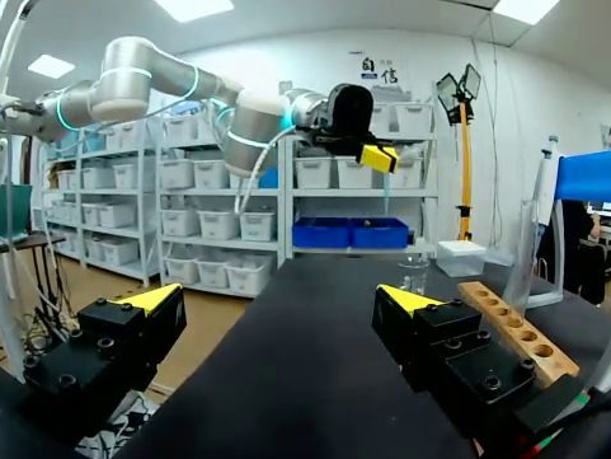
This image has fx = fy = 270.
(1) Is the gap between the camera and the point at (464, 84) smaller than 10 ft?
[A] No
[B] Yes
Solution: B
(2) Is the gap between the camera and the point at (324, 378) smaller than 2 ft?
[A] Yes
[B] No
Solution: A
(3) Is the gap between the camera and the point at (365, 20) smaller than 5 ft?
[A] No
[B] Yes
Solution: A
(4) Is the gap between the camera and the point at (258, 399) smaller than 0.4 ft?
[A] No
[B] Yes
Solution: A
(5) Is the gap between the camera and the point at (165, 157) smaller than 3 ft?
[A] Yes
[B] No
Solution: B
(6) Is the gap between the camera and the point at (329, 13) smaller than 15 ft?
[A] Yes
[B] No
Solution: A
